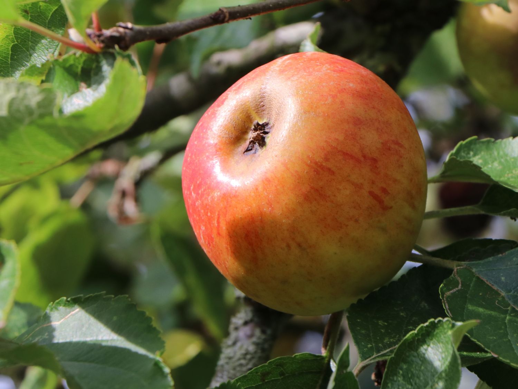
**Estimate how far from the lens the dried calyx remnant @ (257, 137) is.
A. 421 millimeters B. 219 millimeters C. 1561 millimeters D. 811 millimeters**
B.

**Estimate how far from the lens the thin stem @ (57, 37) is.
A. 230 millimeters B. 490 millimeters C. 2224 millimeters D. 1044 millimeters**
A.

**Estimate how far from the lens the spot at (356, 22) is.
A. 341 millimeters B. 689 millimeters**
A.

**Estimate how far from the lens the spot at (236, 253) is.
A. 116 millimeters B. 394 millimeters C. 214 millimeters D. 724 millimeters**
C.

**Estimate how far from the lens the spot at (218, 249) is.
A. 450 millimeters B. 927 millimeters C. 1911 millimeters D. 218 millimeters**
D.

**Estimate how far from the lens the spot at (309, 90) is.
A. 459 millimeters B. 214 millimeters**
B.

